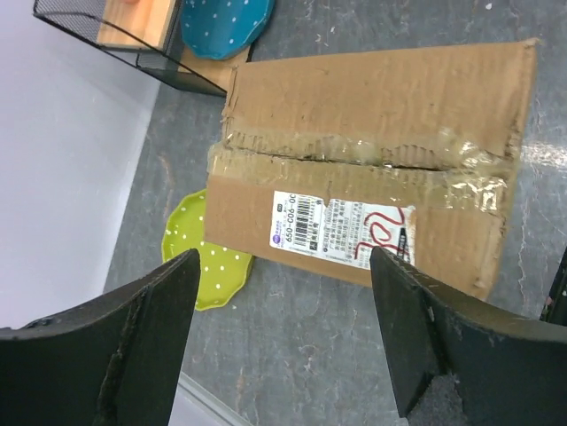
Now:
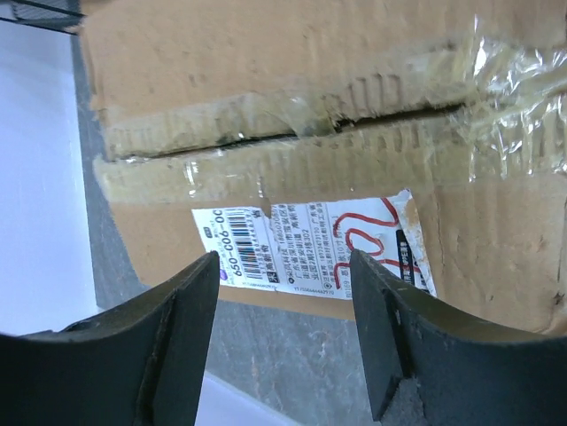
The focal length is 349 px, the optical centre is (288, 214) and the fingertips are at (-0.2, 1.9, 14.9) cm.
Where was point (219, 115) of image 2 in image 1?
[313, 142]
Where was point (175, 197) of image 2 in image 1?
[266, 180]
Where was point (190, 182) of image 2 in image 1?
[281, 174]
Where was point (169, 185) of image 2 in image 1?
[265, 172]
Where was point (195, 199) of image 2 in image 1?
[280, 184]
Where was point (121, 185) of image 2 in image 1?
[228, 164]
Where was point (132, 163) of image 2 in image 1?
[245, 153]
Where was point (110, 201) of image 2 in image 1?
[211, 173]
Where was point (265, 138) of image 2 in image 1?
[339, 162]
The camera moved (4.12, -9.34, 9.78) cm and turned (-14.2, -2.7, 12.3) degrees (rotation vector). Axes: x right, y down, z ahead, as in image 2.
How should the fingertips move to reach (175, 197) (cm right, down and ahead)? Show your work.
Match in image 1: (266, 180)
Lens distortion: small
With the camera's turn undone = (266, 180) rotated by (14.2, 2.7, -12.3) degrees = (265, 94)
Shift in y = 94 − 197 = -103 px
Pixels from centre = 94 − 214 = -120 px
Depth = (focal length × move down − pixels from centre × move ahead) ÷ shift = (349 × (-9.34) − (-120) × 9.78) ÷ (-103) = (-3259.66 − (-1173.6)) ÷ (-103) = -2086.06 ÷ (-103) = 20.3 cm
Right of the camera = (x − centre x) × depth ÷ focal length = (175 − 288) × 20.3 ÷ 349 = -6.6 cm
Down from the camera = (y − centre y) × depth ÷ focal length = (197 − 214) × 20.3 ÷ 349 = -1.0 cm
From the fingertips = (right, down, depth) − fingertips = (-6.6, -1.0, 20.3) − (-0.2, 1.9, 14.9) = (-6.4, -2.9, 5.4) cm
Would closing now pinch that exact spot? no
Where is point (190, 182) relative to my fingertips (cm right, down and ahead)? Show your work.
Match in image 1: (281, 174)
Lens distortion: small
With the camera's turn undone = (281, 174) rotated by (14.2, 2.7, -12.3) degrees = (279, 83)
Shift in y = 83 − 182 = -99 px
Pixels from centre = 83 − 214 = -131 px
Depth = (focal length × move down − pixels from centre × move ahead) ÷ shift = (349 × (-9.34) − (-131) × 9.78) ÷ (-99) = (-3259.66 − (-1281.18)) ÷ (-99) = -1978.48 ÷ (-99) = 20.0 cm
Right of the camera = (x − centre x) × depth ÷ focal length = (190 − 288) × 20.0 ÷ 349 = -5.6 cm
Down from the camera = (y − centre y) × depth ÷ focal length = (182 − 214) × 20.0 ÷ 349 = -1.8 cm
From the fingertips = (right, down, depth) − fingertips = (-5.6, -1.8, 20.0) − (-0.2, 1.9, 14.9) = (-5.4, -3.7, 5.1) cm
Would closing now pinch that exact spot? no
